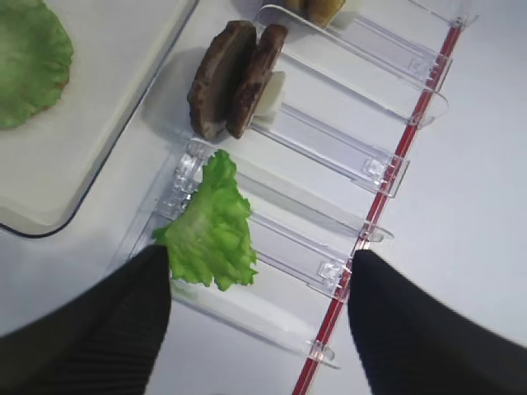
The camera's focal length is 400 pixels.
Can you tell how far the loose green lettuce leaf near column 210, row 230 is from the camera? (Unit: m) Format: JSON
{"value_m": 0.270}
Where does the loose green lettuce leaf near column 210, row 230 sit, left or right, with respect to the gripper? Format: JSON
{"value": "left"}
